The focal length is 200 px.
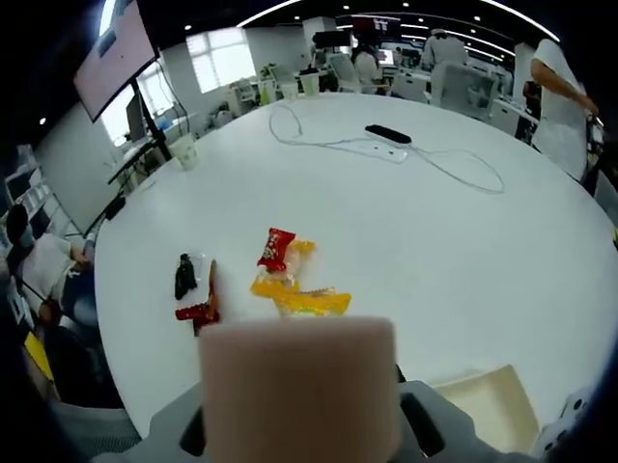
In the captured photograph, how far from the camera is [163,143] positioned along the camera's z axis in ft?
2.324

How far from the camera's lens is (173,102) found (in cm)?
284.3

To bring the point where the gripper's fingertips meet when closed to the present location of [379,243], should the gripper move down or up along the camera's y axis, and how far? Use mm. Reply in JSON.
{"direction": "up", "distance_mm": 50}

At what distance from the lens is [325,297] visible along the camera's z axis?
130 millimetres

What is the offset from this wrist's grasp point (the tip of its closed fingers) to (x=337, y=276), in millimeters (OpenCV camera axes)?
(14, -17, 76)

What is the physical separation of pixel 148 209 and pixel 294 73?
3572 mm

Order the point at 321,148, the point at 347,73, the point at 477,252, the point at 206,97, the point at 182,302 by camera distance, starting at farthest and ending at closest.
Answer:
the point at 206,97
the point at 347,73
the point at 321,148
the point at 477,252
the point at 182,302

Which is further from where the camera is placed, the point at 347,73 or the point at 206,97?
the point at 206,97

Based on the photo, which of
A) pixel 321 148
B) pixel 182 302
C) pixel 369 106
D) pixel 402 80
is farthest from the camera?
pixel 402 80

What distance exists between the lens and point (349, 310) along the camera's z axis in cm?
17.8

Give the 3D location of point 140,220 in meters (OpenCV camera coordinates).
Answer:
(-0.407, -0.044, 0.354)

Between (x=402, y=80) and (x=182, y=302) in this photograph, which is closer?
(x=182, y=302)

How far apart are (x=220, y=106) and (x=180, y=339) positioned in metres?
5.191

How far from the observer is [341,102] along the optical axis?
0.670m

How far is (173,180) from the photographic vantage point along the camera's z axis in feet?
1.466

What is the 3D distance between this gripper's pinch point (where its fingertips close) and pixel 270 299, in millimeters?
87

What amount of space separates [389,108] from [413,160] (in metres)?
0.406

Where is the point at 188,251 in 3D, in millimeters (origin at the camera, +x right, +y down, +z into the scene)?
(-181, 18, 259)

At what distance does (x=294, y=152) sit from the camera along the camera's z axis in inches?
15.65

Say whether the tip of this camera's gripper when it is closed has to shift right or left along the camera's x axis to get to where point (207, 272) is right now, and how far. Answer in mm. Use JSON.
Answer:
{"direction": "left", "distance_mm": 115}

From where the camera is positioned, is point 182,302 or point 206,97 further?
point 206,97

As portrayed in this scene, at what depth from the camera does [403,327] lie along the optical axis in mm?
157

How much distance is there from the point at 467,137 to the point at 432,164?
27.1 centimetres

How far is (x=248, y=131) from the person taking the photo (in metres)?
0.571

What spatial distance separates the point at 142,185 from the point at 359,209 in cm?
71.9

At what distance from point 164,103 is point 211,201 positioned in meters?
4.714

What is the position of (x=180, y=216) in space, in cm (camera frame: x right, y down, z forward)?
(-24.8, -4.2, 32.3)
